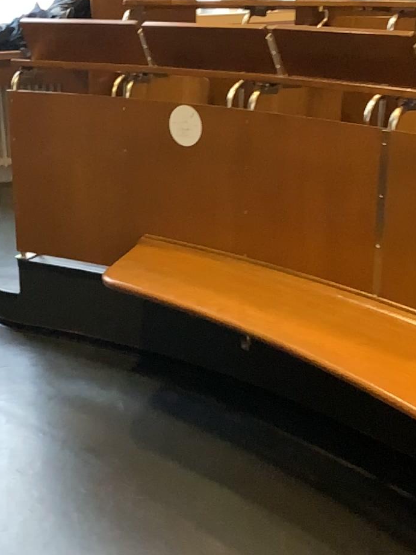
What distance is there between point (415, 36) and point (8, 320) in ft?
6.71

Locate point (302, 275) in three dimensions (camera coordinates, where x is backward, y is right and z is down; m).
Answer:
(-3.08, 0.30, -0.01)

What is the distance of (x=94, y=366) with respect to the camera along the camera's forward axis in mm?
3624

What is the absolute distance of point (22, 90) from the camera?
12.2 ft

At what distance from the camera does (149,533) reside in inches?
102

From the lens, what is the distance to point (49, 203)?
148 inches

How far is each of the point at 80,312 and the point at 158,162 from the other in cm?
78

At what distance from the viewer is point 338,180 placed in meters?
2.91

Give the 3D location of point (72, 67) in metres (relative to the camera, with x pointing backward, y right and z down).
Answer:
(-3.63, -0.52, -0.80)

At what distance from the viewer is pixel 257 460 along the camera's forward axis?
2.95 metres

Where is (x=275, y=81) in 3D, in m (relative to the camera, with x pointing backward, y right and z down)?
(-3.07, 0.21, -0.62)

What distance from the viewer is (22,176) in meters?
3.80

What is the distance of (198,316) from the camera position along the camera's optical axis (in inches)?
126

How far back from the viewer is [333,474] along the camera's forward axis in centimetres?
286
